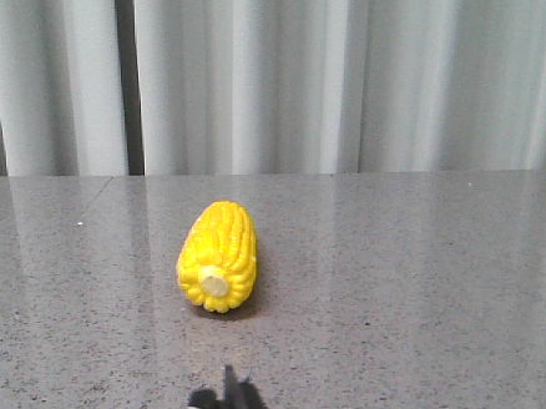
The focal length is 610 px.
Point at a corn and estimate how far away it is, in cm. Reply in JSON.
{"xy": [217, 255], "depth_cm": 38.0}
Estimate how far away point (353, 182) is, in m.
0.725
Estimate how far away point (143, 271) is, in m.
0.471
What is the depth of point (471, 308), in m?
0.399
